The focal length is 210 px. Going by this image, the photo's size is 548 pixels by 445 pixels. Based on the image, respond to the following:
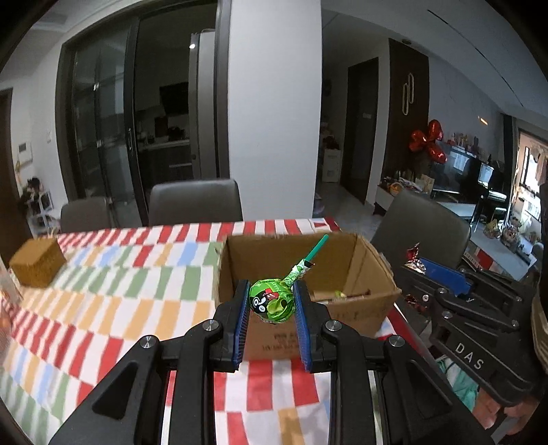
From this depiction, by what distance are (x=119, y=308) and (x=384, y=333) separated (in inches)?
21.55

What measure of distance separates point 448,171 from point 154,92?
4.842 meters

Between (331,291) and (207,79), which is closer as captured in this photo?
(331,291)

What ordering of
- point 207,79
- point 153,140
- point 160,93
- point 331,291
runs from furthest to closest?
1. point 153,140
2. point 160,93
3. point 207,79
4. point 331,291

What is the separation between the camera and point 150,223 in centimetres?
73.6

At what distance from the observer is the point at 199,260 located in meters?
0.512

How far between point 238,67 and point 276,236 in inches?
48.33

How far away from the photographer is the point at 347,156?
3.195 metres

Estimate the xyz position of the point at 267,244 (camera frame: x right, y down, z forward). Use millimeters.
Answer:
(-7, 19, 341)

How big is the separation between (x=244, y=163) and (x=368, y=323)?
126.4 cm

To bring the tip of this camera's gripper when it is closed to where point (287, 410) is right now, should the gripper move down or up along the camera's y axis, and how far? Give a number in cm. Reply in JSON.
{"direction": "down", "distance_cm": 21.5}

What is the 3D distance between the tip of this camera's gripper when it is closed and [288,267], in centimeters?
24.3

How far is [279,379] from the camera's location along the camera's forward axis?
0.865 ft

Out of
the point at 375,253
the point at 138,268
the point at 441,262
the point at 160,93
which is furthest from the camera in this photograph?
the point at 160,93

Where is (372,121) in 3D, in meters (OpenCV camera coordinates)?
(1.351, -1.495, 2.306)

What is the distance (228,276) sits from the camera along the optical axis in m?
0.333

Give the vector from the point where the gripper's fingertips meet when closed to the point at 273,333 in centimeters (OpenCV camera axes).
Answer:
(0.3, 9.0, 10.9)

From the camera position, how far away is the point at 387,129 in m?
1.954

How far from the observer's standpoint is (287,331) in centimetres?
23.9

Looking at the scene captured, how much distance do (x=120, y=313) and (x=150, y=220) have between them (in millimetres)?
481

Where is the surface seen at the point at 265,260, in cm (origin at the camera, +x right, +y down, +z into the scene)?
(-0.9, 4.8, 35.9)

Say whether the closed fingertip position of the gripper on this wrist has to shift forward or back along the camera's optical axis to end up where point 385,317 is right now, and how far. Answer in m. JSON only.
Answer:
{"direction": "forward", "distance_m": 0.117}

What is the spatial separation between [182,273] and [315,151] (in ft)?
3.941

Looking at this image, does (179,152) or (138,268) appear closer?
(138,268)

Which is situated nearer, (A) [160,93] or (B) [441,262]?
(B) [441,262]

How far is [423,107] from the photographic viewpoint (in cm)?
172.7

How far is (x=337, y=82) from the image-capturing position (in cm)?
293.0
